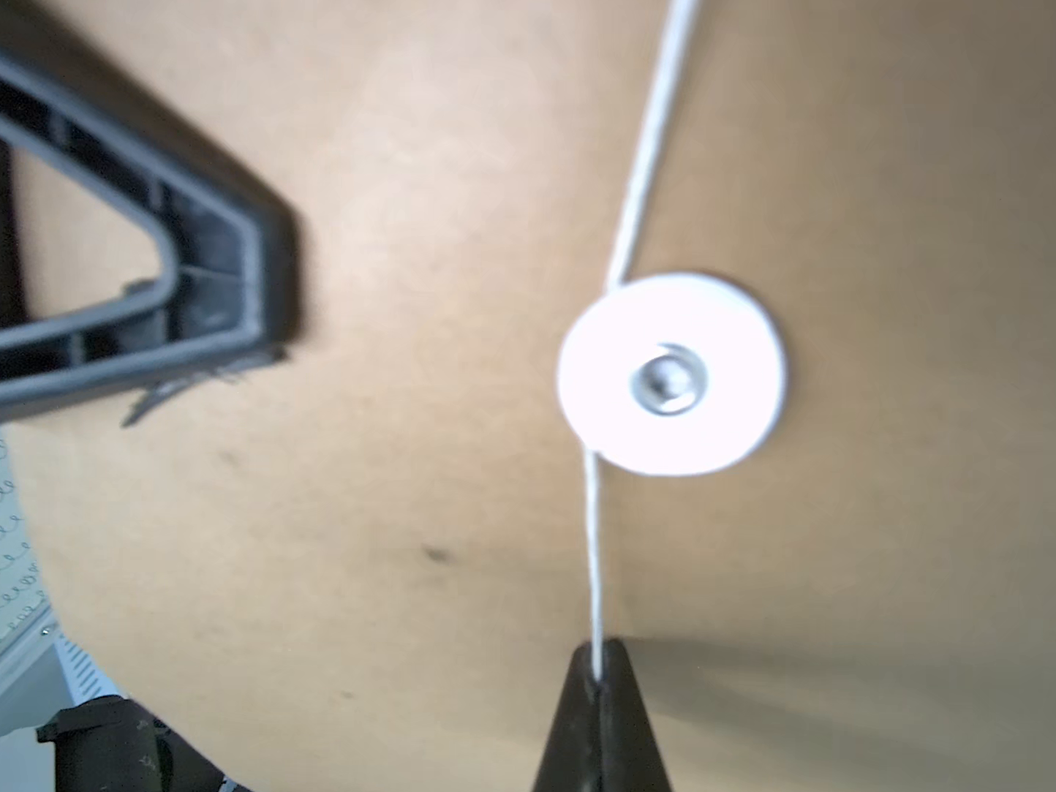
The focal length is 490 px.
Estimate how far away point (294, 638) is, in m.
0.099
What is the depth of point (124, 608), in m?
0.101
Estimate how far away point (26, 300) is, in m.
0.077
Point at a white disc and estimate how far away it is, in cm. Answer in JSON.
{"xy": [673, 352], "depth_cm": 5.3}
